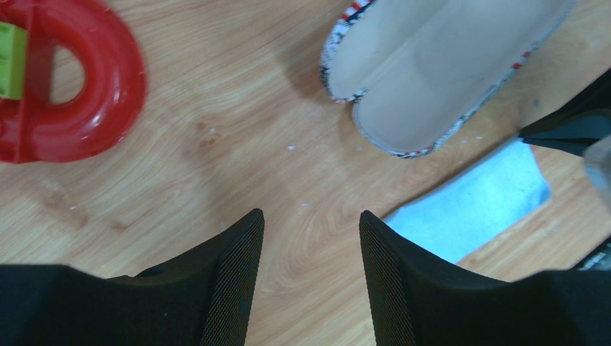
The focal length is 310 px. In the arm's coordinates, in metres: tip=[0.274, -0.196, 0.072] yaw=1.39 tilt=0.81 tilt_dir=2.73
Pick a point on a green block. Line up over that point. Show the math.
Green block: pixel (16, 78)
Going straight down, the gripper lands at: (288, 195)
Gap right in the picture ≈ -0.134 m
Gap up in the picture ≈ 0.061 m
Picture right, in the arm's axes = (cos(yaw), sin(yaw)) = (cos(1.39), sin(1.39)) = (0.180, 0.984)
Picture up, in the arm's axes = (-sin(yaw), cos(yaw)) = (-0.984, 0.180)
Move = gap right * picture right + gap up * picture up = -0.134 * (0.180, 0.984) + 0.061 * (-0.984, 0.180) = (-0.084, -0.121) m
New position = tip + move = (0.274, -0.196) + (-0.084, -0.121) = (0.190, -0.317) m
Length of the move = sqrt((-0.084)^2 + (-0.121)^2) = 0.147 m
Lined up to begin with (within 0.02 m)? 0.147 >= 0.02, so no
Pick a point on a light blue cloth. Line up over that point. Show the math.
Light blue cloth: pixel (452, 220)
Going straight down, the gripper lands at: (288, 195)
Gap right in the picture ≈ 0.130 m
Gap up in the picture ≈ -0.023 m
Picture right, in the arm's axes = (cos(yaw), sin(yaw)) = (cos(1.39), sin(1.39)) = (0.180, 0.984)
Picture up, in the arm's axes = (-sin(yaw), cos(yaw)) = (-0.984, 0.180)
Move = gap right * picture right + gap up * picture up = 0.130 * (0.180, 0.984) + (-0.023) * (-0.984, 0.180) = (0.046, 0.124) m
New position = tip + move = (0.274, -0.196) + (0.046, 0.124) = (0.320, -0.072) m
Length of the move = sqrt(0.046^2 + 0.124^2) = 0.132 m
Lined up to begin with (within 0.02 m)? 0.132 >= 0.02, so no
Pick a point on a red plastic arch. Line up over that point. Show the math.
Red plastic arch: pixel (62, 132)
Going straight down, the gripper lands at: (288, 195)
Gap right in the picture ≈ -0.124 m
Gap up in the picture ≈ 0.037 m
Picture right, in the arm's axes = (cos(yaw), sin(yaw)) = (cos(1.39), sin(1.39)) = (0.180, 0.984)
Picture up, in the arm's axes = (-sin(yaw), cos(yaw)) = (-0.984, 0.180)
Move = gap right * picture right + gap up * picture up = -0.124 * (0.180, 0.984) + 0.037 * (-0.984, 0.180) = (-0.059, -0.115) m
New position = tip + move = (0.274, -0.196) + (-0.059, -0.115) = (0.215, -0.311) m
Length of the move = sqrt((-0.059)^2 + (-0.115)^2) = 0.129 m
Lined up to begin with (within 0.02 m)? 0.129 >= 0.02, so no
